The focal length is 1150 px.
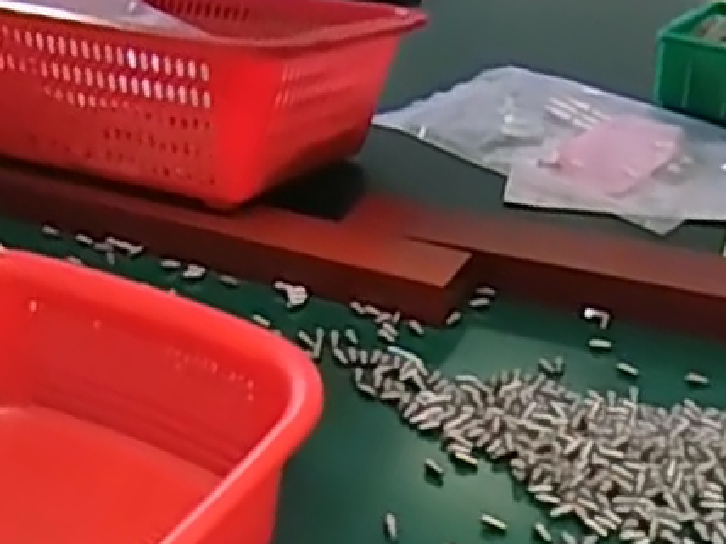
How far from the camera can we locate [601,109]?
0.784 meters

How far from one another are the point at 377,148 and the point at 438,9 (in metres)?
0.365

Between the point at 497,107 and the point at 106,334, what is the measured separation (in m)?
0.407

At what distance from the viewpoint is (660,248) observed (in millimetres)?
628

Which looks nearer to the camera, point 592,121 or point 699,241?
point 699,241

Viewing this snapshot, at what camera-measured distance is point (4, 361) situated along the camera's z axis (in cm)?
47.9

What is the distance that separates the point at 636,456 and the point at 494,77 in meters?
0.442

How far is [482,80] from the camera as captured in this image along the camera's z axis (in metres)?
0.846

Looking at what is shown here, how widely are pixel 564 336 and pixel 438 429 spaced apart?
101 mm

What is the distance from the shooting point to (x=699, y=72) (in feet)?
2.573

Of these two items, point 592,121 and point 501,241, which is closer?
point 501,241

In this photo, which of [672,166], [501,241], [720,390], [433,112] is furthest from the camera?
[433,112]

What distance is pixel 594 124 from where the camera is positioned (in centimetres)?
76.5

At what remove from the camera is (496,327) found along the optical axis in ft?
1.859

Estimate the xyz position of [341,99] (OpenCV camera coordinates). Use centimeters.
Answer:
(-1.2, -9.8, 65.6)

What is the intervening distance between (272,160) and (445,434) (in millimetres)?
193

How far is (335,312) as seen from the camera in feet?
1.903

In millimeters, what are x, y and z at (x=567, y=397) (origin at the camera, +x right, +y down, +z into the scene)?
(92, 56, 511)

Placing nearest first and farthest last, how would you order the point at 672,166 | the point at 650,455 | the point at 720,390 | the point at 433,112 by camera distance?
1. the point at 650,455
2. the point at 720,390
3. the point at 672,166
4. the point at 433,112

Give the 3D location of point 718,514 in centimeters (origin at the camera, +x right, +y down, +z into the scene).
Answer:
(14.0, 9.5, 44.6)

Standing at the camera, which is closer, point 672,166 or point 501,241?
point 501,241

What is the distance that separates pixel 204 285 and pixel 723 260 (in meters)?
0.280

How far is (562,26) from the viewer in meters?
1.141
